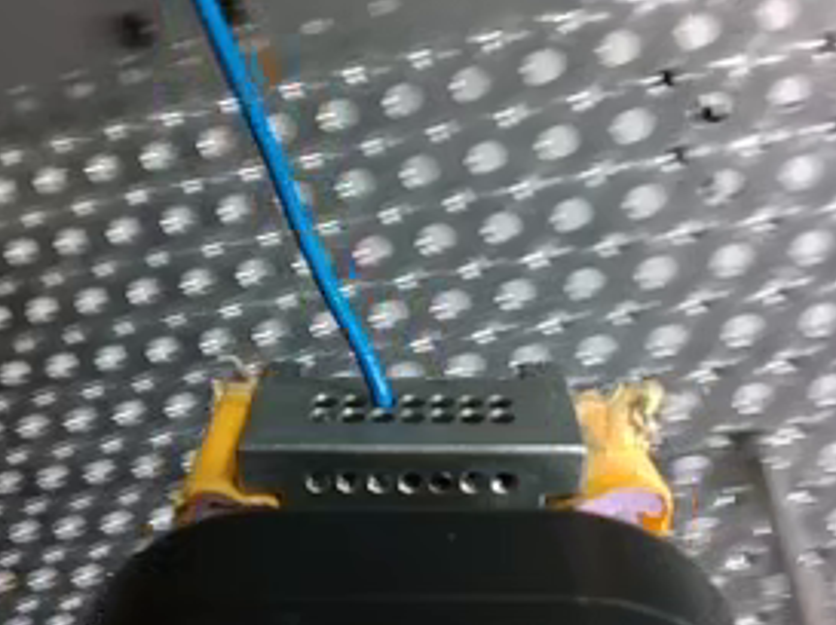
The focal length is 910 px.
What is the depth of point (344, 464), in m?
0.115
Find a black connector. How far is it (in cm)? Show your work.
Location: (411, 424)
Edge pixels: (240, 436), (580, 439)
Size in the image = √((580 − 240)² + (439 − 436)²) = 340 px
True size ≈ 4.3 cm
Distance from the camera = focal length × true size / size in the image = 910 × 4.3 / 340 = 11.5 cm
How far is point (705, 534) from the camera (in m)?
0.277
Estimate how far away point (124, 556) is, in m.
0.337
